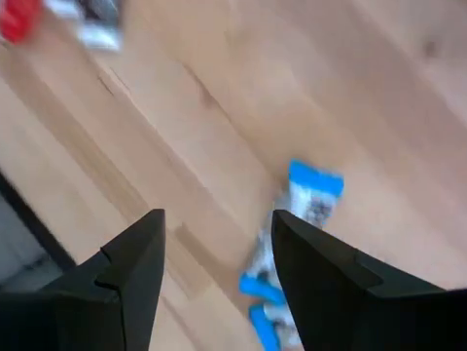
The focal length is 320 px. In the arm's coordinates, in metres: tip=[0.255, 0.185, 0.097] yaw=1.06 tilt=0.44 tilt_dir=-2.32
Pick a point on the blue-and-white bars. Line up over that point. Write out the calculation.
Blue-and-white bars: pixel (305, 209)
Where the gripper would land: (280, 166)
Offset right in the picture ≈ 0.018 m
Offset up in the picture ≈ -0.021 m
Picture right, in the arm's axes = (cos(yaw), sin(yaw)) = (cos(1.06), sin(1.06)) = (0.489, 0.872)
Picture up, in the arm's axes = (-sin(yaw), cos(yaw)) = (-0.872, 0.489)
Move = offset right × picture right + offset up × picture up = 0.018 × (0.489, 0.872) + (-0.021) × (-0.872, 0.489) = (0.027, 0.005) m
Target = tip + move = (0.255, 0.185) + (0.027, 0.005) = (0.282, 0.190) m
Distance to move = √(0.027² + 0.005²) = 0.027 m
Lined up already (within 0.02 m)? 0.027 ≥ 0.02, so no
